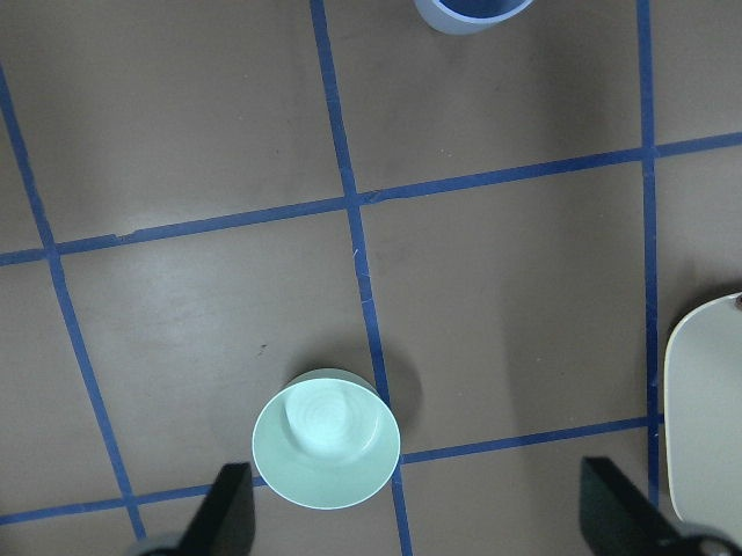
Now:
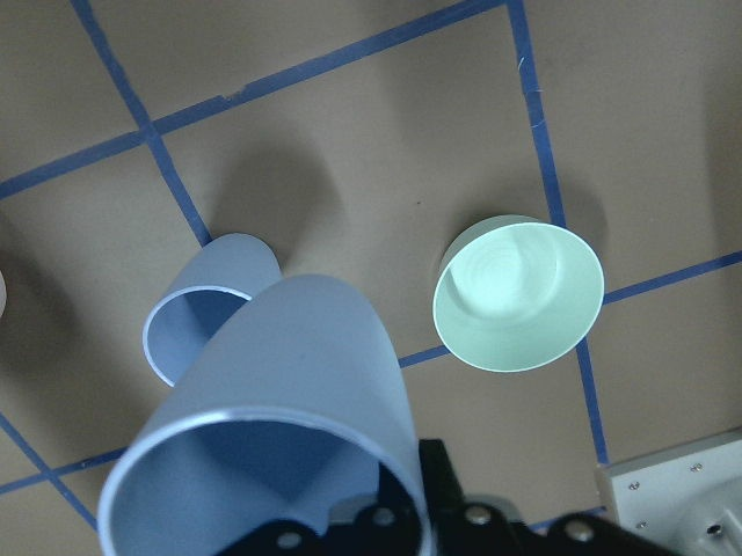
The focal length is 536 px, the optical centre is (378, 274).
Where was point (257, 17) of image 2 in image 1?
[154, 184]
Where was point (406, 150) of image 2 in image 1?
[258, 301]
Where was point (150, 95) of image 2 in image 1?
[57, 224]
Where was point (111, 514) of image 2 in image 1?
out of view
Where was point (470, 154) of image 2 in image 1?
[310, 314]
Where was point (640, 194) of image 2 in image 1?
[450, 371]
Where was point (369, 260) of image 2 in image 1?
[216, 386]
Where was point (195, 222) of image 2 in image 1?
[72, 328]
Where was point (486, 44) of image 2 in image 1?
[329, 235]
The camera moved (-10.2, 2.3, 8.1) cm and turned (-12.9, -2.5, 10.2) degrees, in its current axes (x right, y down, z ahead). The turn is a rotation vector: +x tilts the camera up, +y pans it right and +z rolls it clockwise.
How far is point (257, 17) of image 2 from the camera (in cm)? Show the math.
Match in image 1: (154, 184)
Lens distortion: small
With the camera's turn undone = (154, 184) rotated by (12.9, 2.5, -10.2) degrees = (145, 98)
Shift in x = 145 - 257 = -112 px
Pixels from centre = 145 - 378 = -233 px
Depth = (focal length * move right - pixels from centre * move ahead) / shift = (536 * (-10.2) - (-233) * 8.1) / (-112) = (-5467.2 - (-1887.3)) / (-112) = -3579.9 / (-112) = 32.0 cm
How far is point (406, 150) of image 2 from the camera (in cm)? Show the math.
Match in image 1: (258, 301)
Lens distortion: small
With the camera's turn undone = (258, 301) rotated by (12.9, 2.5, -10.2) degrees = (277, 199)
Shift in x = 277 - 406 = -129 px
Pixels from centre = 277 - 378 = -101 px
Depth = (focal length * move right - pixels from centre * move ahead) / shift = (536 * (-10.2) - (-101) * 8.1) / (-129) = (-5467.2 - (-818.1)) / (-129) = -4649.1 / (-129) = 36.0 cm
